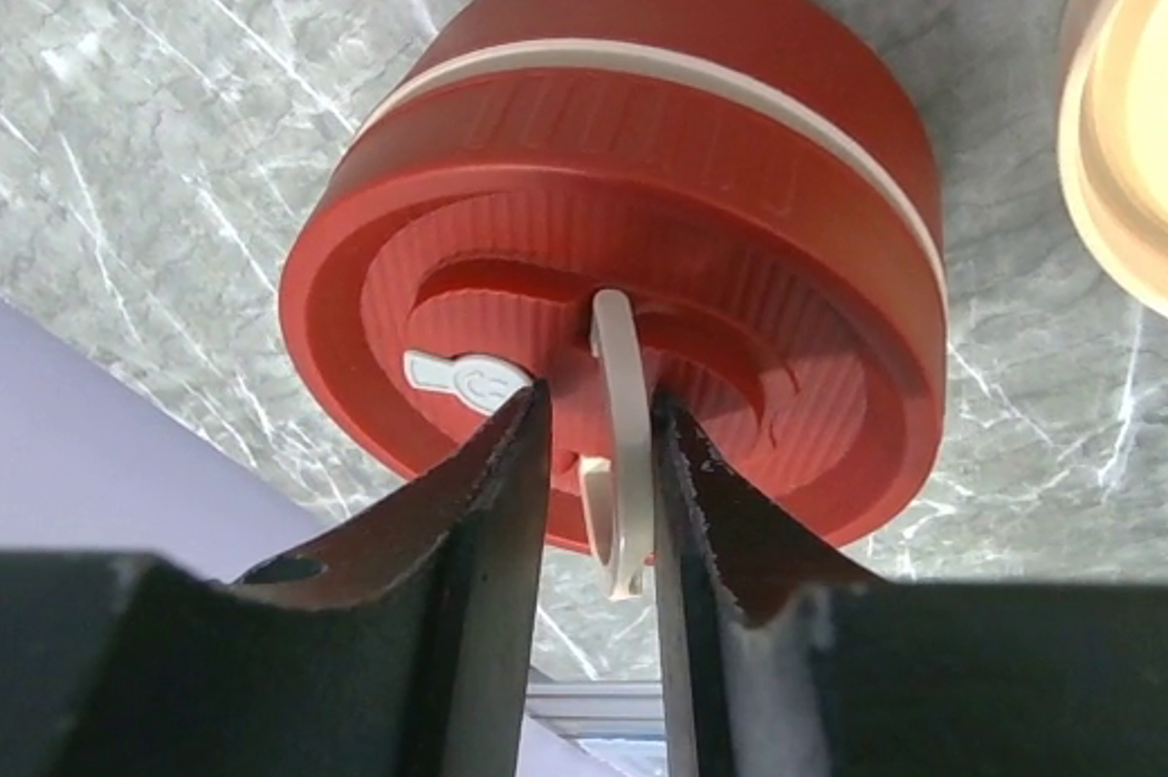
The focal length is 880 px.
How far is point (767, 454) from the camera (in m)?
0.165
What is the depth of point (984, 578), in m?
0.288
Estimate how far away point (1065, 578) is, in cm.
27.8
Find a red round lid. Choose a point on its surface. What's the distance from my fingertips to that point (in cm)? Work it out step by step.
Where the fingertips would meet: at (599, 409), depth ≈ 14.9 cm
Red round lid: at (654, 129), depth ≈ 11.7 cm
Ahead = object depth − fingertip depth = 11.7 − 14.9 = -3.2 cm
Right of the fingertips ≈ 0.9 cm
Down from the fingertips ≈ -4.1 cm
Straight-line distance = √(ahead² + right² + down²) = √((-3.2)² + 0.9² + (-4.1)²) = 5.3 cm
